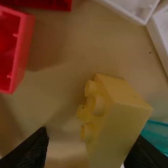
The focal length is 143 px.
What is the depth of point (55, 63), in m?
0.077
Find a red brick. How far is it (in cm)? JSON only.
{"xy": [19, 47], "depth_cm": 5.1}
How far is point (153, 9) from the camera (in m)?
0.062
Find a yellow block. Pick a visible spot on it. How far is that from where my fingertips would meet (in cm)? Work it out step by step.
Where the fingertips would meet: at (85, 133), depth ≈ 9.5 cm
Yellow block: at (117, 113), depth ≈ 6.0 cm
Forward = object depth − fingertip depth = 6.0 − 9.5 = -3.5 cm
Right of the fingertips ≈ 1.4 cm
Down from the fingertips ≈ -2.1 cm
Distance = √(forward² + right² + down²) = √((-3.5)² + 1.4² + (-2.1)²) = 4.3 cm
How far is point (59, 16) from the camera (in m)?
0.069
